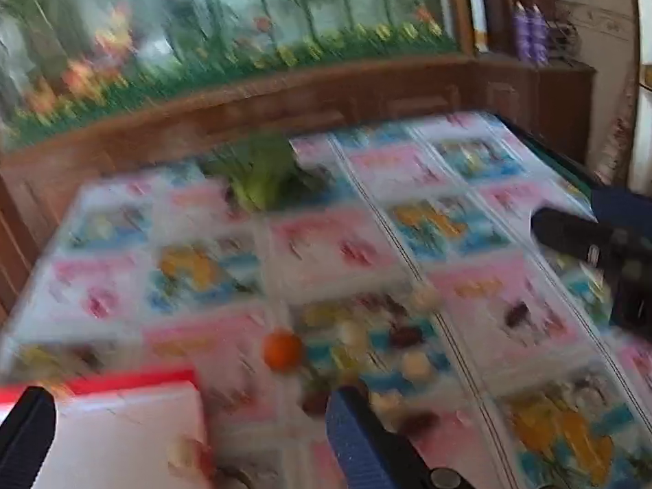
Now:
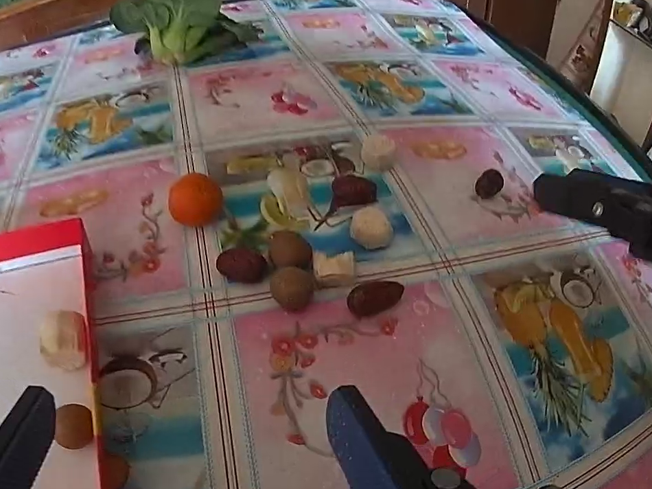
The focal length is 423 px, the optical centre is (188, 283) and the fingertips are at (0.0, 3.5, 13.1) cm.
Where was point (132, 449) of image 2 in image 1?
out of view
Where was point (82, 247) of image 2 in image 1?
[199, 391]
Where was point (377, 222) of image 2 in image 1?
[422, 364]
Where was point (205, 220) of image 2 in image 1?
[290, 367]
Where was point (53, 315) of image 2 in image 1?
[177, 440]
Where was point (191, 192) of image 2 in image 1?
[279, 346]
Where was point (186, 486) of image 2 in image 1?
out of view
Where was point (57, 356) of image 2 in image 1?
[182, 470]
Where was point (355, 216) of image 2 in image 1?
[405, 359]
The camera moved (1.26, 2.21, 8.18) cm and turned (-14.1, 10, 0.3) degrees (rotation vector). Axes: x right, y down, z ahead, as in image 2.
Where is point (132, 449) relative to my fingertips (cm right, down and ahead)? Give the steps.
In image 1: out of view, so can't triangulate
Depth by eye ≈ 18.2 cm
Right of the camera ≈ -2.6 cm
Down from the camera ≈ 7.6 cm
Offset = (right, down, depth) − fingertips = (-2.6, 7.6, 18.2) − (0.0, 3.5, 13.1) = (-2.6, 4.1, 5.1) cm
Is that point where the fingertips would close? no
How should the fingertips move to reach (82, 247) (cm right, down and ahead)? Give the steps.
In image 1: (199, 391)
Lens distortion: too large to triangulate
Depth by eye ≈ 22.8 cm
Right of the camera ≈ -5.9 cm
Down from the camera ≈ -2.0 cm
Offset = (right, down, depth) − fingertips = (-5.9, -2.0, 22.8) − (0.0, 3.5, 13.1) = (-5.9, -5.5, 9.7) cm
Is that point where the fingertips would close? no
